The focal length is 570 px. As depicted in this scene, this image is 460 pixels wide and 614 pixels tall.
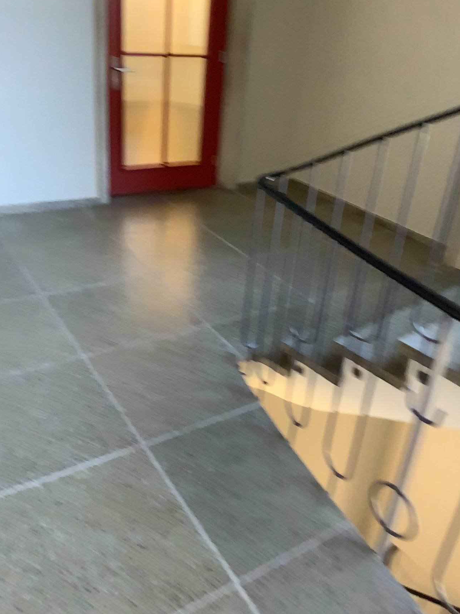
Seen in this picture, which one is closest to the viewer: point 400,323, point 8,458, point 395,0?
point 8,458

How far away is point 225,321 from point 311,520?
1.35 meters

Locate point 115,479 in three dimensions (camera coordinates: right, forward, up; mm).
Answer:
(-411, 2070, -620)

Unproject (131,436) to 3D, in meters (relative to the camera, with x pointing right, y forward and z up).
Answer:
(-0.39, 2.28, -0.51)

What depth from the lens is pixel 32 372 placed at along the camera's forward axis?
2591 mm

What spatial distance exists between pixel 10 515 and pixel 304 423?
1104mm

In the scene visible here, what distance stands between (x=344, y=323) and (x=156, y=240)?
160cm

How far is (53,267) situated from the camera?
3556 millimetres

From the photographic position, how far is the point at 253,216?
4.65 m

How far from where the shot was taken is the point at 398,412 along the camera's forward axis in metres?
2.19

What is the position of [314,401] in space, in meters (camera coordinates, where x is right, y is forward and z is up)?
(0.31, 2.11, -0.35)

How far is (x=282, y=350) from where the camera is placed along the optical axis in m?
2.70

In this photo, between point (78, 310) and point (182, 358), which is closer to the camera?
point (182, 358)

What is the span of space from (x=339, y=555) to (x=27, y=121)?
3460 mm

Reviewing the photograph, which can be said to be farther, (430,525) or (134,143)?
(134,143)

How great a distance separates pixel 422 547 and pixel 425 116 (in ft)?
11.1

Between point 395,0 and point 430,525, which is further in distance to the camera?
point 395,0

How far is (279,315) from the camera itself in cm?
321

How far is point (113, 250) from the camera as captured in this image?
3845 millimetres

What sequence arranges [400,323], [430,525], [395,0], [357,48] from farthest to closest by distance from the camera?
[357,48], [395,0], [400,323], [430,525]

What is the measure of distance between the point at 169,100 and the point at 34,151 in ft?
3.92

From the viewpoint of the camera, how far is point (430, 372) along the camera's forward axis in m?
2.28

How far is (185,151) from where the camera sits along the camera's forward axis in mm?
4918
